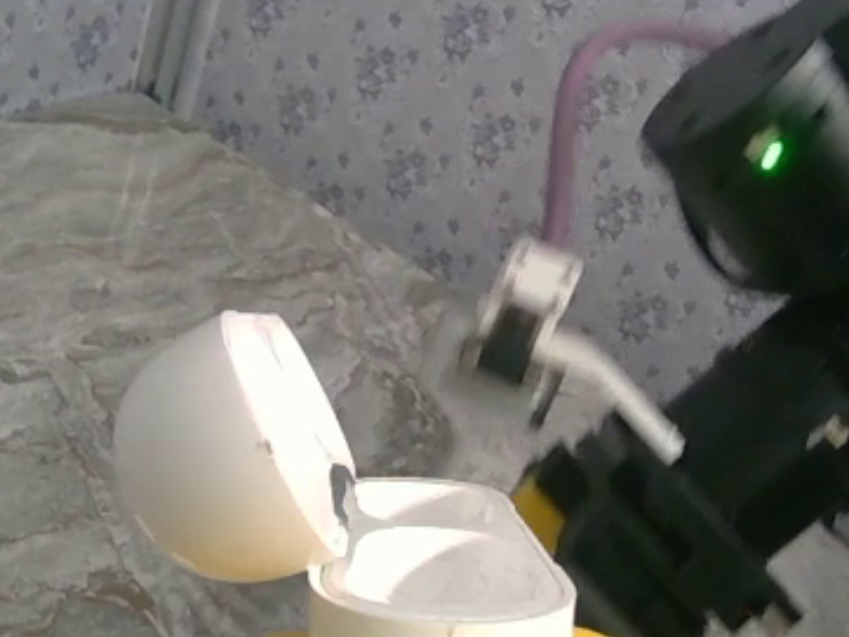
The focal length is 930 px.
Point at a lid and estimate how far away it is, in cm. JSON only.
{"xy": [231, 450], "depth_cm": 6.4}
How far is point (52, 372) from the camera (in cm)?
49.4
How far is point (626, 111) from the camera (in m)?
0.688
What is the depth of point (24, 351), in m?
0.500
